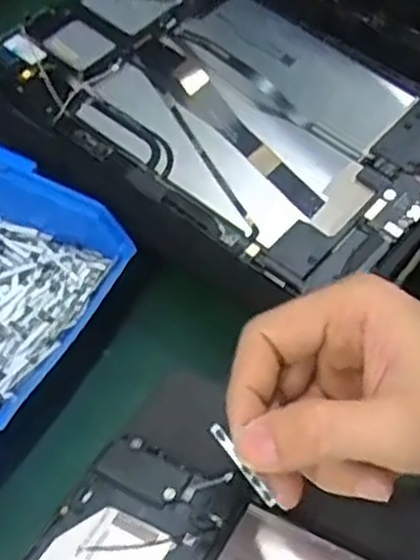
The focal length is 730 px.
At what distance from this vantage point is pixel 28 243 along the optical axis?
0.426m

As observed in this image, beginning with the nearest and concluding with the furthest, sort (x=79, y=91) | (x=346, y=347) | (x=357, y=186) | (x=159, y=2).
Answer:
(x=346, y=347), (x=357, y=186), (x=79, y=91), (x=159, y=2)

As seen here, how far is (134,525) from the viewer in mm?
298

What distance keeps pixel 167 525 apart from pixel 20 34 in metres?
0.269

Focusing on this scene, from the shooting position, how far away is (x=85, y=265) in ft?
1.356

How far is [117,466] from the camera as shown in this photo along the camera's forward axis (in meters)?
0.313

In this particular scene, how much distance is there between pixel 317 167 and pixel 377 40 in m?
0.130

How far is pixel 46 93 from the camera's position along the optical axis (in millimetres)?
399

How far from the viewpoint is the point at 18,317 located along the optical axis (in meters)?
0.402

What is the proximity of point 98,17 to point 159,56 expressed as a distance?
45 millimetres

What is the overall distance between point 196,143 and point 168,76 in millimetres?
45

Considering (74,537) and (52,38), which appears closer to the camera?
(74,537)

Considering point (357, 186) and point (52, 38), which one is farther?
point (52, 38)

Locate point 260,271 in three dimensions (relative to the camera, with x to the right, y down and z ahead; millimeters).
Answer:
(24, -3, 340)

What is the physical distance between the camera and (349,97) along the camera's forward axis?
39.3 cm

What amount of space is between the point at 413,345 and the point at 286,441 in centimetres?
6.0

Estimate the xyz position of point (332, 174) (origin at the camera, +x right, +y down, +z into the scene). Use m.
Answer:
(0.062, -0.053, 0.368)

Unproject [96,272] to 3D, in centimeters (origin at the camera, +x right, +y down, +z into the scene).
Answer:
(-6.1, -0.3, 41.0)

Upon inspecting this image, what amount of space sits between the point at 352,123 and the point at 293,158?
3.9 cm

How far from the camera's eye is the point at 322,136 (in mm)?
384

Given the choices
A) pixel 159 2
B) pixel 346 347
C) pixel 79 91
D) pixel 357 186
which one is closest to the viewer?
pixel 346 347

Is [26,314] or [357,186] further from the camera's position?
[26,314]

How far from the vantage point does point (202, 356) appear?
0.367 meters
